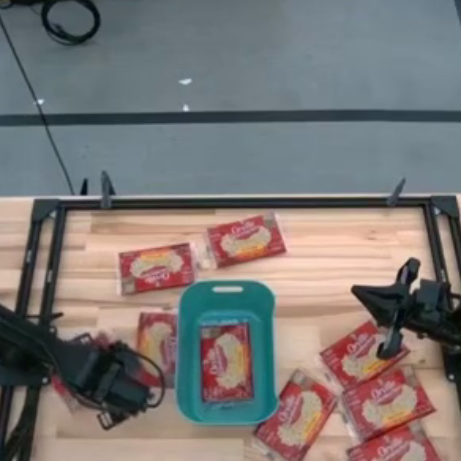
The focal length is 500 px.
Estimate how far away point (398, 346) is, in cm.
78.2
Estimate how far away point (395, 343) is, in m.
0.784
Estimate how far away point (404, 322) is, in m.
0.828
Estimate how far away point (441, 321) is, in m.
0.818
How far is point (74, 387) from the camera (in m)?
0.749
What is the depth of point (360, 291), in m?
0.840
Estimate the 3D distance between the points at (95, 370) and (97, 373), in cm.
0.6
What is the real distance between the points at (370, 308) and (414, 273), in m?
0.094
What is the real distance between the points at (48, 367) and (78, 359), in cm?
4.5
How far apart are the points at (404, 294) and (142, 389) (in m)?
0.462
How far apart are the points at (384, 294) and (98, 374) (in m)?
0.481
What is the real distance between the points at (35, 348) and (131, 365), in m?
0.236
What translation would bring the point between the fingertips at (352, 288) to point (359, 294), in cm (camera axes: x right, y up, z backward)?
0.9, -1.0, 0.7
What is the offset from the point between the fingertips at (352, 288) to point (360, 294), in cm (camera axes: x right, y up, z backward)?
1.1, -1.0, 1.0
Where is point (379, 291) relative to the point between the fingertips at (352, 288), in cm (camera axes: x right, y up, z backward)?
4.3, -0.5, 1.0
